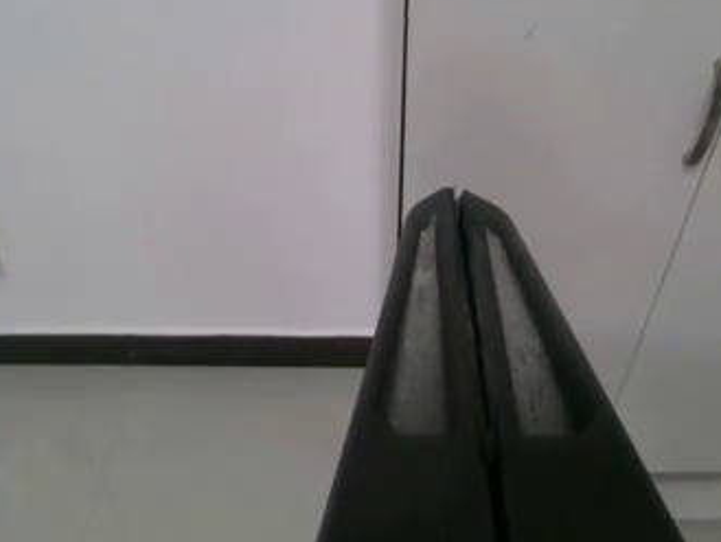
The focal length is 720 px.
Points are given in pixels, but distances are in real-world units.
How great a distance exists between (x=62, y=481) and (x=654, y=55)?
941mm

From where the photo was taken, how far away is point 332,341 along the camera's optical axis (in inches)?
43.86

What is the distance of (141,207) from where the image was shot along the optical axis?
0.941 meters

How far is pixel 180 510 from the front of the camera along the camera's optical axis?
1008 millimetres

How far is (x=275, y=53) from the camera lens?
782 millimetres

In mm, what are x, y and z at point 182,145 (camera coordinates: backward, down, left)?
(-872, -149, 211)

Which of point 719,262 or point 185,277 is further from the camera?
point 185,277

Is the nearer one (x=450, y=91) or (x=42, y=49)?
(x=450, y=91)

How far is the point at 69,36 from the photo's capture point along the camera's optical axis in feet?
2.538

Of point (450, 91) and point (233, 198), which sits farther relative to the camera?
point (233, 198)

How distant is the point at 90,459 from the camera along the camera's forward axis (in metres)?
1.061

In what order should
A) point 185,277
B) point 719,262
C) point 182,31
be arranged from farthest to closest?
1. point 185,277
2. point 182,31
3. point 719,262

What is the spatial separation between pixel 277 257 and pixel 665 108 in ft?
1.975

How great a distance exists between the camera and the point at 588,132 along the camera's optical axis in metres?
0.520

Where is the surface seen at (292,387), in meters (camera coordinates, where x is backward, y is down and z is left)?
(-1.129, 0.178, 0.103)

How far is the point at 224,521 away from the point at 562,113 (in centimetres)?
74.0

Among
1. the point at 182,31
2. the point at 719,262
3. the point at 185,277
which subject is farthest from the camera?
the point at 185,277

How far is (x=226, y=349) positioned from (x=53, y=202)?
0.336m

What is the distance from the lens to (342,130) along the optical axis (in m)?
0.850

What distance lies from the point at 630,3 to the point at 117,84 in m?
0.573

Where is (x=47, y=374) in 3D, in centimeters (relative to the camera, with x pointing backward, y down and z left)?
(-115.4, 15.9, 48.4)

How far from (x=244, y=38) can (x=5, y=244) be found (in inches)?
18.32

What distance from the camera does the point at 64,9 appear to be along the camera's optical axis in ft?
2.473
